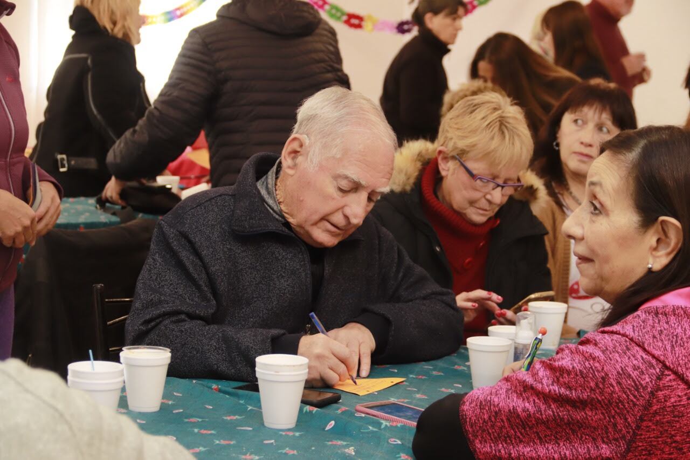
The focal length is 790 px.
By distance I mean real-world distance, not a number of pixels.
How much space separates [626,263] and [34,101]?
7.08 metres

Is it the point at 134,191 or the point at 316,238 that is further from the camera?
the point at 134,191

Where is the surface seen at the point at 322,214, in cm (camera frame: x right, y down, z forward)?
(-6, -4, 208)

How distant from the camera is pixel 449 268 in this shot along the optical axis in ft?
9.39

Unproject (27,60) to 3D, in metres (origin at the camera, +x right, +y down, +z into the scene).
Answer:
(-2.98, -1.59, 7.40)

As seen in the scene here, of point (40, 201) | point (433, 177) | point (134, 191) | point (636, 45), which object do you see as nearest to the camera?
point (40, 201)

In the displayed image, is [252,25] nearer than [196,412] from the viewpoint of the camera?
No

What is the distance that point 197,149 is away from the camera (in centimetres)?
689

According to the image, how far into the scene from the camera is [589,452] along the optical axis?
121 cm

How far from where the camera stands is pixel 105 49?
4.15 meters

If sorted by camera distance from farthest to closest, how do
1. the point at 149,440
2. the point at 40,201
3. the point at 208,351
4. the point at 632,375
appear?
the point at 40,201 → the point at 208,351 → the point at 632,375 → the point at 149,440

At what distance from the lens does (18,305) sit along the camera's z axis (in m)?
2.46

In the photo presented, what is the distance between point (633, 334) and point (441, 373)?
0.88 metres

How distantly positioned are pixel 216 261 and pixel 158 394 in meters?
0.55

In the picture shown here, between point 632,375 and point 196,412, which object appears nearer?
point 632,375

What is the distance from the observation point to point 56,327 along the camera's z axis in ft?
8.13

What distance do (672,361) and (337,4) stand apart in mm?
6104

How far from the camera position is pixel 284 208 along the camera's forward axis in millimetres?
2164

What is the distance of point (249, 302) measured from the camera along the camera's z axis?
6.81 ft

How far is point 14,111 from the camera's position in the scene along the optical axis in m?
2.28

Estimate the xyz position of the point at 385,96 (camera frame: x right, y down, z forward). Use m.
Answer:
(0.26, -0.85, 4.98)

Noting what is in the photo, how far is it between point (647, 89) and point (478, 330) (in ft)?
10.5

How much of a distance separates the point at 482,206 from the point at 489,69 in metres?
2.59
